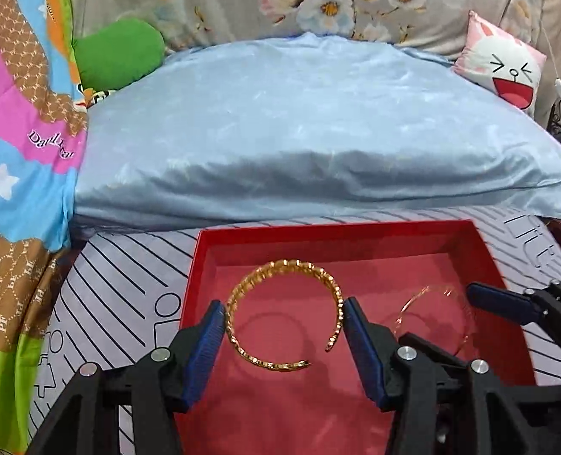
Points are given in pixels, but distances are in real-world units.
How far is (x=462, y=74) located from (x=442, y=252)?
0.92m

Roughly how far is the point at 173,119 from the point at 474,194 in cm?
51.0

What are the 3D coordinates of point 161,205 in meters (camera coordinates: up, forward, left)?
(0.028, 0.305, 0.149)

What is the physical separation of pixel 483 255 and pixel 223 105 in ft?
1.39

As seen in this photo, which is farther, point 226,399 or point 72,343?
point 72,343

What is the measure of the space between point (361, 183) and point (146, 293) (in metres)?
0.28

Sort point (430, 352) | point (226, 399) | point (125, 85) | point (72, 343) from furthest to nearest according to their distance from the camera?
1. point (125, 85)
2. point (72, 343)
3. point (226, 399)
4. point (430, 352)

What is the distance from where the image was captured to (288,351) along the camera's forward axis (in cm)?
17.8

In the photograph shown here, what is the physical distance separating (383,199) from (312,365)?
24.5 cm

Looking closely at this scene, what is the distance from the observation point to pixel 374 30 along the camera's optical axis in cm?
78.0

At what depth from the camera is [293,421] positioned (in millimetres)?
142

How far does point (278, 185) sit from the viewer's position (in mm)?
313

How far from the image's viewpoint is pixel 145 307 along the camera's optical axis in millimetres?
207

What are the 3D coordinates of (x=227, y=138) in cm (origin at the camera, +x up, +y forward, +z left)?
(11.5, 32.1, 6.9)

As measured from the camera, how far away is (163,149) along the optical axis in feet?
1.03

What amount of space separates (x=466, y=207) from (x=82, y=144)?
1.973 ft

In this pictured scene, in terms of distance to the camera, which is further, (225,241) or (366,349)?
(225,241)

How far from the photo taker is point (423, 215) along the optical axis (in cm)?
26.6

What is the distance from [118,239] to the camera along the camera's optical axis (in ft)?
0.87

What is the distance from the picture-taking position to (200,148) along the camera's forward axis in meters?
0.31

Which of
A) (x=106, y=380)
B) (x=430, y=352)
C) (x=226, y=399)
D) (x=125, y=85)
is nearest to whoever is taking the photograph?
(x=106, y=380)

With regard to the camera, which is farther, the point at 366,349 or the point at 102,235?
the point at 102,235

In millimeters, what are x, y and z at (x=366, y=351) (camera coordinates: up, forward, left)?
(-43, 81, -30)
